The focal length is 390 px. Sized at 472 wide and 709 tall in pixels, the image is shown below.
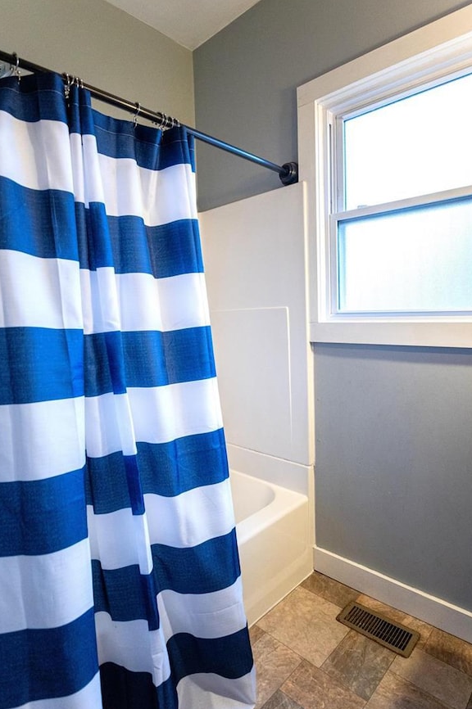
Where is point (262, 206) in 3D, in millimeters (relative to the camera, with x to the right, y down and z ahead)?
(123, -682, 1779)

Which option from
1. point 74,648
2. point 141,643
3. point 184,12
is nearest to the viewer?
point 74,648

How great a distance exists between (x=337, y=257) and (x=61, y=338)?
118 centimetres

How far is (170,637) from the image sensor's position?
3.83ft

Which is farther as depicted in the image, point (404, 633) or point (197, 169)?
point (197, 169)

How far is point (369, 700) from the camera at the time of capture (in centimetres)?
118

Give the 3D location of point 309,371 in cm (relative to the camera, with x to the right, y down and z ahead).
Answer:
(33, 7, 172)

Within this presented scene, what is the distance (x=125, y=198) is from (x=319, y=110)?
1.03 metres

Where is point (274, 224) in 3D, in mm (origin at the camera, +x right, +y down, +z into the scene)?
(177, -588, 1749)

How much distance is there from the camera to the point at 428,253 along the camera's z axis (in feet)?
4.70

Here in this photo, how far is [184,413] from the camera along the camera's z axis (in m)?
1.14

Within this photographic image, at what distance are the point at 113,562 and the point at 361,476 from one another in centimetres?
103

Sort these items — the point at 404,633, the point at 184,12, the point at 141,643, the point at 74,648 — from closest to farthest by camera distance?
the point at 74,648 < the point at 141,643 < the point at 404,633 < the point at 184,12

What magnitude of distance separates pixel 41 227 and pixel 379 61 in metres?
1.34

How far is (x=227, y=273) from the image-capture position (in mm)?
1967

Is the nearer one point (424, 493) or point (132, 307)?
point (132, 307)

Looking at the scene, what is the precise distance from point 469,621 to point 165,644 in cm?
107

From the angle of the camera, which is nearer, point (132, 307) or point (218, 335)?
point (132, 307)

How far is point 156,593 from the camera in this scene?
108 cm

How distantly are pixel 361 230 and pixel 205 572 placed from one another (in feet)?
4.55

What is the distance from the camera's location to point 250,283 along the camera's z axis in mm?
1876

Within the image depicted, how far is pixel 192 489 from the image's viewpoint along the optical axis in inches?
44.7

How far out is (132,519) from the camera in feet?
3.36
